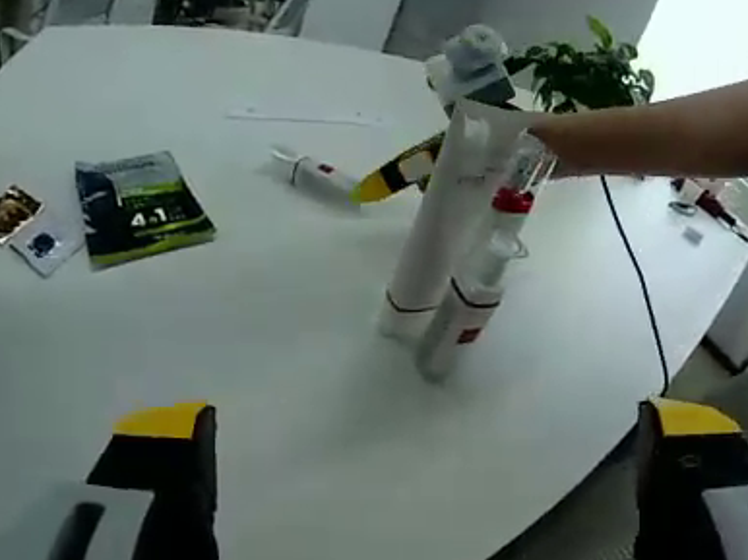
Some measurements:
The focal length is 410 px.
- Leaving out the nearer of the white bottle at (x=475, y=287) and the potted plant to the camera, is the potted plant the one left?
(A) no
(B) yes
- (B) yes
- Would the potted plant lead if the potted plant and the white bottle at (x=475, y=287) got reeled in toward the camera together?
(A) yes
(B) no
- (B) no
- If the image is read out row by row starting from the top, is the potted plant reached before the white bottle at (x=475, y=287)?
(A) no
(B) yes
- (B) yes
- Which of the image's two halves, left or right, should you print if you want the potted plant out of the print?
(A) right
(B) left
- (B) left
